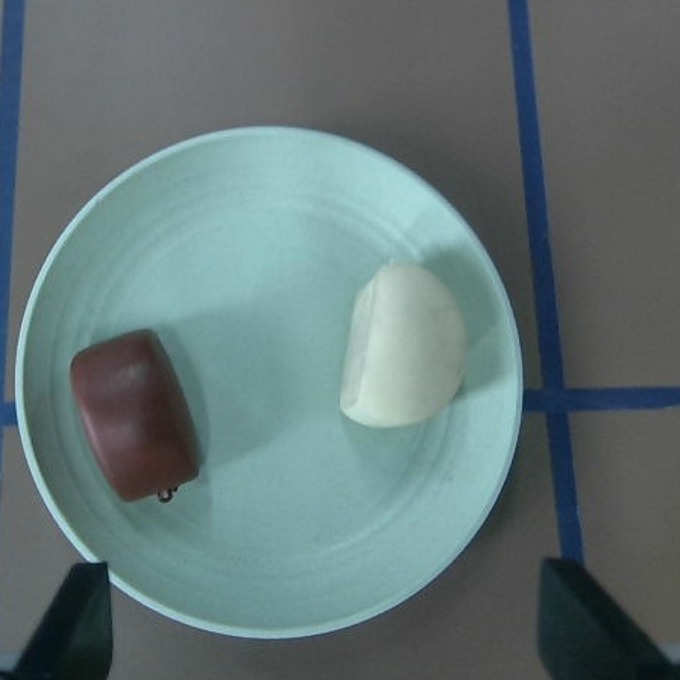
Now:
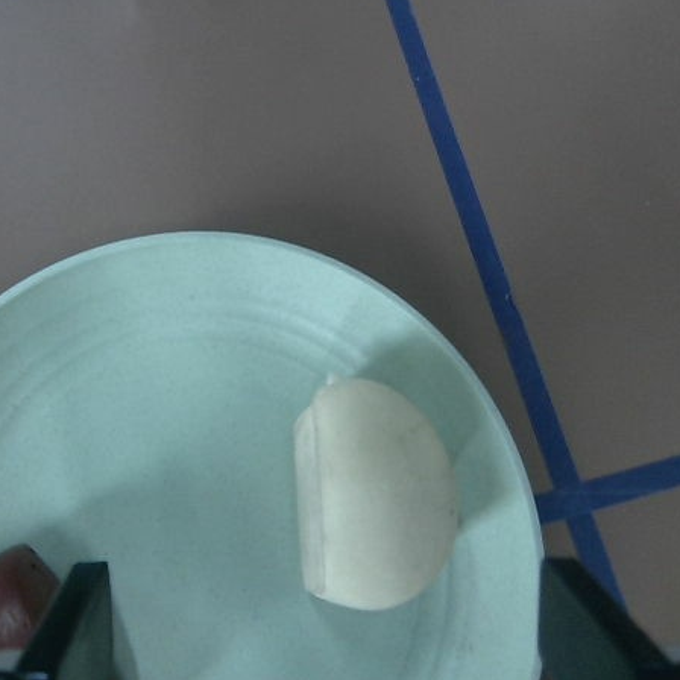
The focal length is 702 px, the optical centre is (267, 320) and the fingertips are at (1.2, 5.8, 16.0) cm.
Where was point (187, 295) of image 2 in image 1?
[297, 180]
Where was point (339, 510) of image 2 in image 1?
[378, 350]
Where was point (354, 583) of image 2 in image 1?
[377, 401]
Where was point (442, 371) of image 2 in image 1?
[477, 277]
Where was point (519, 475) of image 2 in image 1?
[516, 363]
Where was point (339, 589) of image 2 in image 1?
[366, 403]
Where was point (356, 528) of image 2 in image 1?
[388, 364]
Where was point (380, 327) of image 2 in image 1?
[438, 234]
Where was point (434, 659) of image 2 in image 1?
[422, 481]
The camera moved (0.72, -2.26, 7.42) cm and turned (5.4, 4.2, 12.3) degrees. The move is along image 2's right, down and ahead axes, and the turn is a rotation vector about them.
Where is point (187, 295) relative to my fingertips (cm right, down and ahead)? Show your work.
Same point in image 1: (297, 180)
Lens distortion: small
Corrected for the turn = (297, 180) rotated by (-5.4, -4.2, -12.3) degrees = (223, 250)
Shift in y = 250 - 295 = -45 px
Pixels from centre = 250 - 320 = -70 px
Depth = (focal length * move down - pixels from centre * move ahead) / shift = (702 * (-2.26) - (-70) * 7.42) / (-45) = (-1586.52 - (-519.4)) / (-45) = -1067.12 / (-45) = 23.7 cm
Right of the camera = (x - centre x) * depth / focal length = (187 - 267) * 23.7 / 702 = -2.7 cm
Down from the camera = (y - centre y) * depth / focal length = (295 - 320) * 23.7 / 702 = -0.8 cm
Offset = (right, down, depth) - fingertips = (-2.7, -0.8, 23.7) - (1.2, 5.8, 16.0) = (-3.9, -6.6, 7.7) cm
Between the fingers? no
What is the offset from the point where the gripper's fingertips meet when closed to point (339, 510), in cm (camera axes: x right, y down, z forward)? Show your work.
Same point in image 1: (378, 350)
Lens distortion: small
Corrected for the turn = (378, 350) rotated by (-5.4, -4.2, -12.3) degrees = (338, 397)
Shift in y = 397 - 510 = -113 px
Pixels from centre = 397 - 320 = 77 px
Depth = (focal length * move down - pixels from centre * move ahead) / shift = (702 * (-2.26) - 77 * 7.42) / (-113) = (-1586.52 - 571.34) / (-113) = -2157.86 / (-113) = 19.1 cm
Right of the camera = (x - centre x) * depth / focal length = (339 - 267) * 19.1 / 702 = 2.0 cm
Down from the camera = (y - centre y) * depth / focal length = (510 - 320) * 19.1 / 702 = 5.2 cm
Offset = (right, down, depth) - fingertips = (2.0, 5.2, 19.1) - (1.2, 5.8, 16.0) = (0.8, -0.6, 3.1) cm
Between the fingers? no
